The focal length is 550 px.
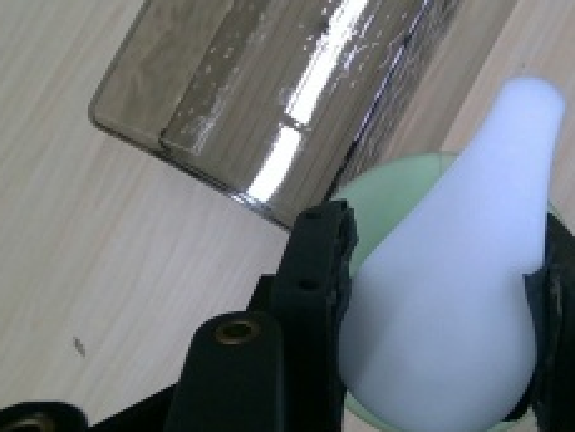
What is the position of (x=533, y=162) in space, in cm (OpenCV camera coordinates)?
(4.4, -1.0, 9.2)

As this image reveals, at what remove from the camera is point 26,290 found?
0.44 meters

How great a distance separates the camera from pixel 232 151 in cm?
39.8

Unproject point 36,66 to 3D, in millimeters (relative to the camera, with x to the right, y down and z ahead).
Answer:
(-189, -114, 450)

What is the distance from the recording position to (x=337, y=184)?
304 mm

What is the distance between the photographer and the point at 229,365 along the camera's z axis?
0.07 m

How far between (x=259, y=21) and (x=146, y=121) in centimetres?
10.6

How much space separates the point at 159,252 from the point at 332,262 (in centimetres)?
33.4

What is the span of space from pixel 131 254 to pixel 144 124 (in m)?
0.09

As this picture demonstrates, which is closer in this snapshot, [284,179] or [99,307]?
[284,179]

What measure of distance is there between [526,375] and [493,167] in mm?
36

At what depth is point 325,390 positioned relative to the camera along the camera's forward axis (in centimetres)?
8.2

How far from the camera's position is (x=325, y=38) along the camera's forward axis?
383 millimetres

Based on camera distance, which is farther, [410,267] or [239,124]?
[239,124]

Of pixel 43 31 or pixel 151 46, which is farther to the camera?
pixel 43 31

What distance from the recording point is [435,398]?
85mm

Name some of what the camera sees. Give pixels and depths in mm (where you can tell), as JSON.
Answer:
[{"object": "green bottle shoulder", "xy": [377, 184]}, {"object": "bin", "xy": [282, 46], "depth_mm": 392}]

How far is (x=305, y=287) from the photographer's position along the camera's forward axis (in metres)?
0.08
